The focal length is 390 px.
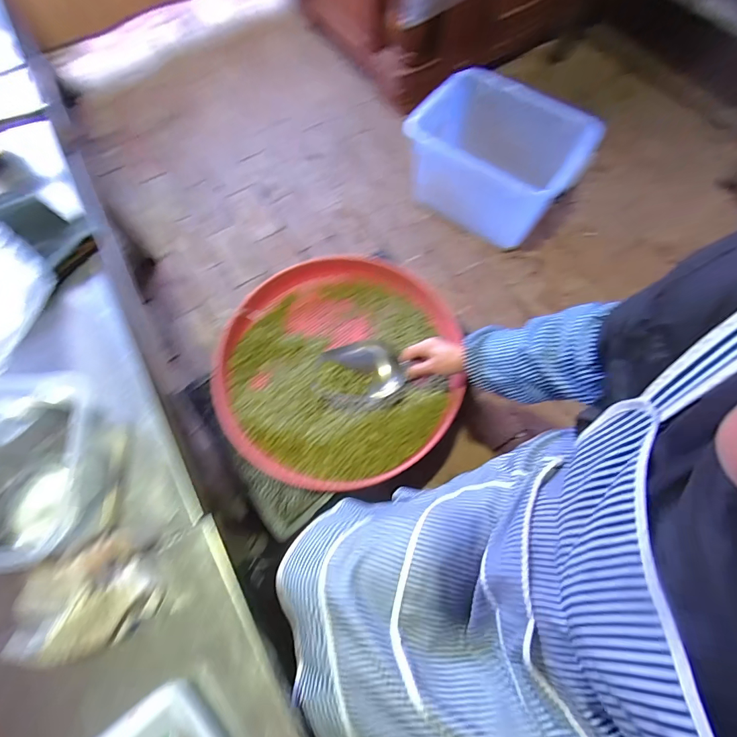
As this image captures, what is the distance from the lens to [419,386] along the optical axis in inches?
33.70

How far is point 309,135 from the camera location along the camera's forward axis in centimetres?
141.7

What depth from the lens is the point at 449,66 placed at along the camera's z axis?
56.40 inches

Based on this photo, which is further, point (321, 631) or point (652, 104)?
point (652, 104)

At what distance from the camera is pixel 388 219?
1.397m

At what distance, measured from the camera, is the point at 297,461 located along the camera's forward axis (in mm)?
774

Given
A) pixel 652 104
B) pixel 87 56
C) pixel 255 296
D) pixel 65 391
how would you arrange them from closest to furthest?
pixel 65 391 → pixel 255 296 → pixel 652 104 → pixel 87 56

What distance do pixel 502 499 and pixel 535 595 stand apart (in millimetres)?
126

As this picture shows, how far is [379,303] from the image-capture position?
37.06 inches

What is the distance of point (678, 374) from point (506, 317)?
100.2 cm

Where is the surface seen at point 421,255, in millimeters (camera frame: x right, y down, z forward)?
(175, -375, 1304)

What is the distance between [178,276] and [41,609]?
102.1 centimetres

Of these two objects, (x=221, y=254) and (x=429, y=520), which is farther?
(x=221, y=254)

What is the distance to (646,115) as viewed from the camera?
121.4 cm

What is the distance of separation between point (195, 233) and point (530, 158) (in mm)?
1105

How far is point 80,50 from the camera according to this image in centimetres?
143.3

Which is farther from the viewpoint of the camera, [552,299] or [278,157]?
[278,157]

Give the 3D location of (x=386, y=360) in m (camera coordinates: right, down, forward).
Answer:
(0.037, -0.015, 0.786)

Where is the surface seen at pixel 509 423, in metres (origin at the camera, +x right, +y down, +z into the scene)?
(0.389, 0.151, 1.082)

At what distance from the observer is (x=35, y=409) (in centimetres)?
44.2

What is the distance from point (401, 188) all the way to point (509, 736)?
58.96 inches

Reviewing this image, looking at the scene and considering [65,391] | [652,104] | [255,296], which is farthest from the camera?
[652,104]

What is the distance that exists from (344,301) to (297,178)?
0.716 meters
